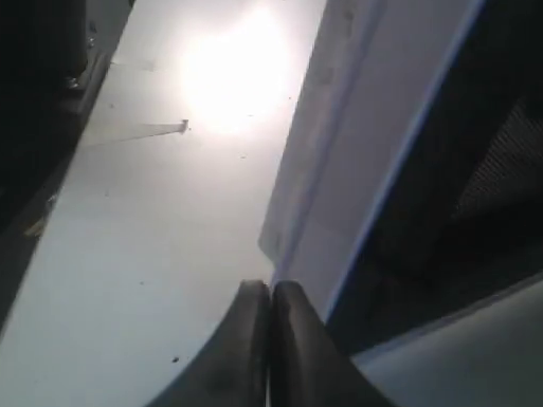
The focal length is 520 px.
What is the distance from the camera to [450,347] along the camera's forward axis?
0.961 ft

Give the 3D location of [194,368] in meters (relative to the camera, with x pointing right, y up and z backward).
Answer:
(-0.012, -0.025, -0.081)

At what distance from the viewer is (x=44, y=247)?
285 millimetres

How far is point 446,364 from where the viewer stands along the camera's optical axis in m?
0.28

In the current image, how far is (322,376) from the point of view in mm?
79

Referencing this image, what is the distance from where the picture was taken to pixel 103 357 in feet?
0.79

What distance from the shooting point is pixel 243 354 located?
0.09 m

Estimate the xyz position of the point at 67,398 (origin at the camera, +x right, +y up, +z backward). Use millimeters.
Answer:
(-86, -81, -224)

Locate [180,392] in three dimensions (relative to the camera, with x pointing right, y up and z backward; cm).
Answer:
(-1.3, -2.6, -7.4)

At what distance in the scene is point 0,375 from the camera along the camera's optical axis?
0.734ft

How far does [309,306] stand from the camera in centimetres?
10.4

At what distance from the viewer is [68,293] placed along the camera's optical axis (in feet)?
0.87

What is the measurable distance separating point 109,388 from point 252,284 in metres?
0.15
